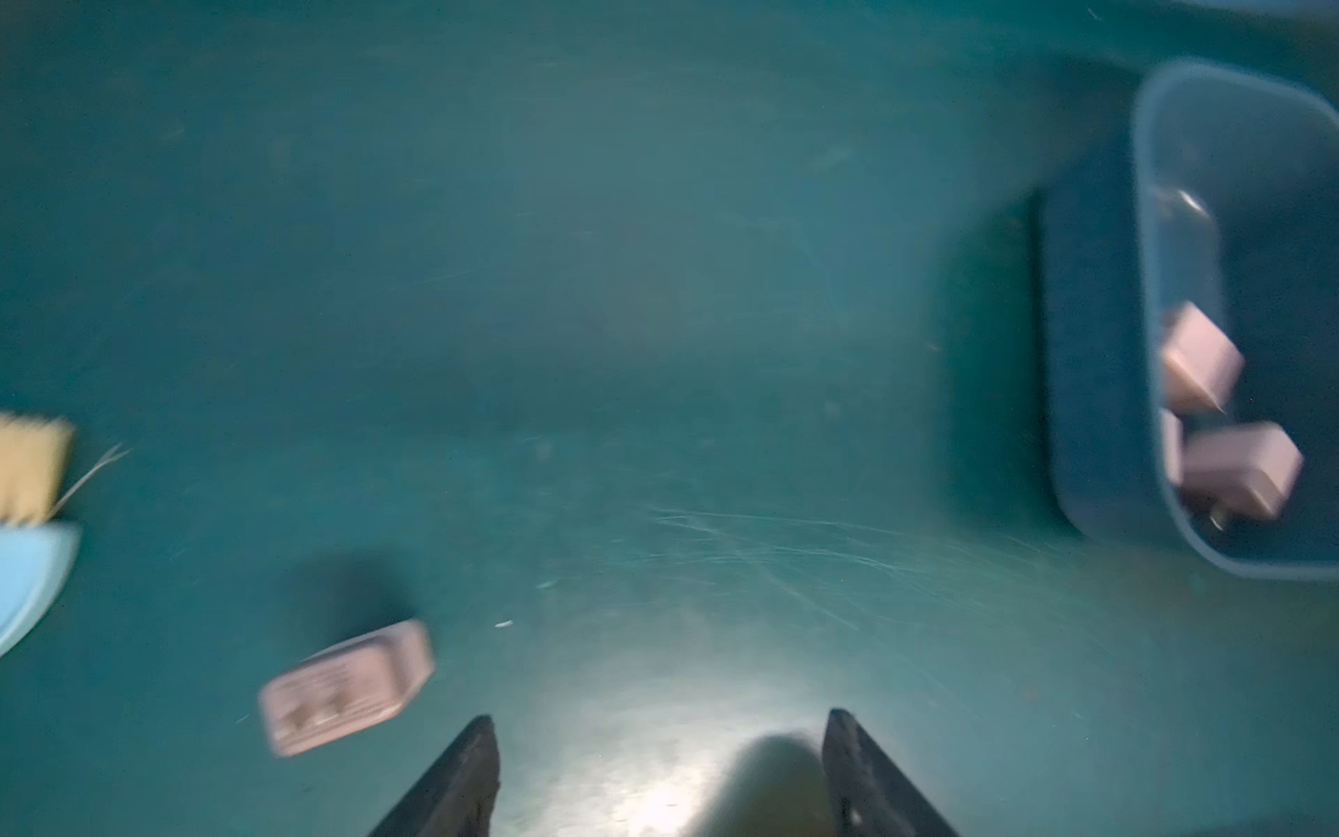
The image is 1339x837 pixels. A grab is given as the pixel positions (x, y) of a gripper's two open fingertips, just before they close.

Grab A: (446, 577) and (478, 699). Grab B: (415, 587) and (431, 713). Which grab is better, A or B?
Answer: B

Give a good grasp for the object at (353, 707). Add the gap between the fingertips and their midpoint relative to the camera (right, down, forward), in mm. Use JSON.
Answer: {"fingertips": [[360, 600], [384, 730]], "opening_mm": 50, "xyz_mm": [-118, 84, 190]}

